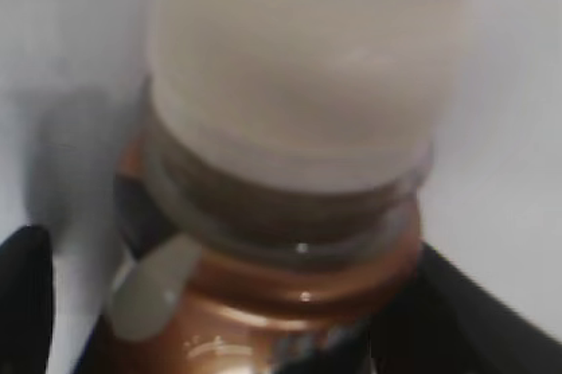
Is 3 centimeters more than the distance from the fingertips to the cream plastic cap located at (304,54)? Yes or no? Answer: No.
